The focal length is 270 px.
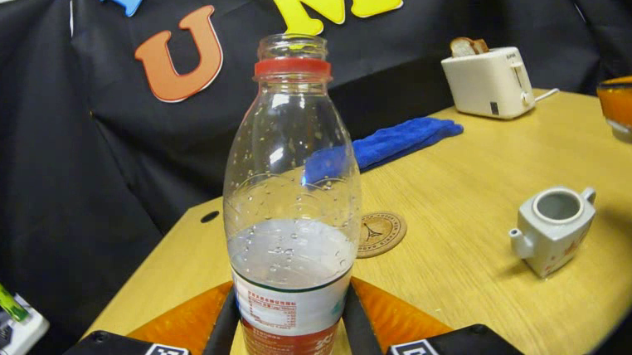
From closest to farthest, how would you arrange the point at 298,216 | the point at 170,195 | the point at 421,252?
1. the point at 298,216
2. the point at 421,252
3. the point at 170,195

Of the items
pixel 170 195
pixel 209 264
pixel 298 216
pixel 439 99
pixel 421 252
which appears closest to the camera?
pixel 298 216

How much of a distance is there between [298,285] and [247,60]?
2.108 ft

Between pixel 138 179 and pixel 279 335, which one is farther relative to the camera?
pixel 138 179

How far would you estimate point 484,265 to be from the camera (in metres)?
0.19

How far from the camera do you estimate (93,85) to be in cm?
60.3

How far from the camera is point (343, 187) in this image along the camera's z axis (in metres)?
0.10

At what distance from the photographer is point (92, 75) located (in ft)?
1.95

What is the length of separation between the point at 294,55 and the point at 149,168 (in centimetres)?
80.9

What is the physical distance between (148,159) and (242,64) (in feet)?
1.46

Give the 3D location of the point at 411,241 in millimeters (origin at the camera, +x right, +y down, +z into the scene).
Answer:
(103, 77, 262)

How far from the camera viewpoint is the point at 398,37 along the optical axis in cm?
54.5

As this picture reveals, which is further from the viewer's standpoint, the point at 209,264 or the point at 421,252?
the point at 209,264

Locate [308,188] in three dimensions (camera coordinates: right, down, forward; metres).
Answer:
(-0.003, 0.005, 0.094)

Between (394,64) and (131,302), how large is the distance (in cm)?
76.2

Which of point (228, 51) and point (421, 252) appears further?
point (228, 51)

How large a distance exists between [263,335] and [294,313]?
0.093 feet

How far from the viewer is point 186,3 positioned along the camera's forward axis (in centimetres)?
54.5

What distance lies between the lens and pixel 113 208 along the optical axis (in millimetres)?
632

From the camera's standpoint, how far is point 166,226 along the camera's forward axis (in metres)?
0.77

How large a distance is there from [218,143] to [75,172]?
0.47 meters

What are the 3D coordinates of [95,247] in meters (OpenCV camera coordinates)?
(-0.634, 0.238, 0.550)

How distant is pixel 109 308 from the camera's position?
0.903 feet
